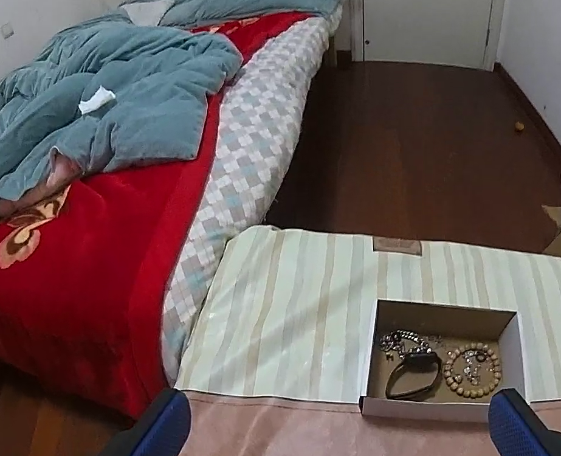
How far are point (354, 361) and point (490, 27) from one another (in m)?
2.32

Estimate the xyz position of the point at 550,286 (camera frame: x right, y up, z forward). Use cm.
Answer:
(39.6, -7.5, 44.0)

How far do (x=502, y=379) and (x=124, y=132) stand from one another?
0.79 metres

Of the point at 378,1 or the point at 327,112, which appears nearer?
the point at 327,112

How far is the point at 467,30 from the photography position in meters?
1.88

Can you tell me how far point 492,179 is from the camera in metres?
1.28

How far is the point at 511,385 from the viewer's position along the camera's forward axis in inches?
13.18

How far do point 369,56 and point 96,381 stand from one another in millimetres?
2290

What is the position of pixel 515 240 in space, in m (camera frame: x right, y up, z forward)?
(0.776, -0.020, 1.067)

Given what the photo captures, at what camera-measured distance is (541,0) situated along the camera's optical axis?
1.24 m

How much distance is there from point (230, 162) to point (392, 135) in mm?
1044

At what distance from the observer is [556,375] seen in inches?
13.86

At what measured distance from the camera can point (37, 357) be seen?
601mm

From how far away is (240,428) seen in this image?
386 millimetres

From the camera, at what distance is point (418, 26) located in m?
1.95

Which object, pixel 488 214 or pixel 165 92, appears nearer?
pixel 165 92

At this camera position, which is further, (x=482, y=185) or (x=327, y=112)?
(x=327, y=112)

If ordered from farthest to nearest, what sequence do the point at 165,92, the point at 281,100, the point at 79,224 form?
the point at 281,100 > the point at 165,92 > the point at 79,224

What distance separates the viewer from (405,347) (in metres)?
0.42

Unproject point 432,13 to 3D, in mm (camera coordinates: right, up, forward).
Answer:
(844, 1343, 1859)

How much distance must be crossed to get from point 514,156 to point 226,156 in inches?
50.88

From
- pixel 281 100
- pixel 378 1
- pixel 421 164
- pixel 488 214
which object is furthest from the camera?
pixel 378 1

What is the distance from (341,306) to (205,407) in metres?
0.22
